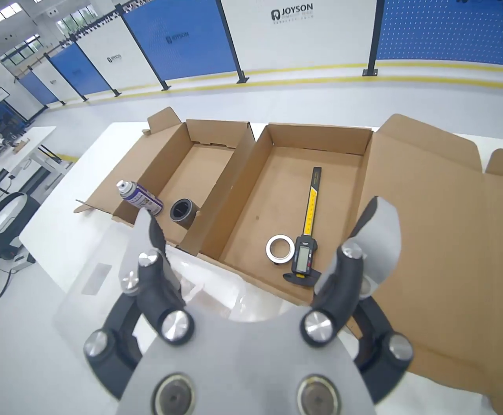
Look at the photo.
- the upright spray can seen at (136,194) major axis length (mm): 113
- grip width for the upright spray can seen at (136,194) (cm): 4.6
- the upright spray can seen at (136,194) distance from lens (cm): 39.9
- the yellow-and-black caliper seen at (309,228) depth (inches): 13.1
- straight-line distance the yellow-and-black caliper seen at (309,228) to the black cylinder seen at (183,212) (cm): 24.6
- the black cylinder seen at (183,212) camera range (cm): 38.1
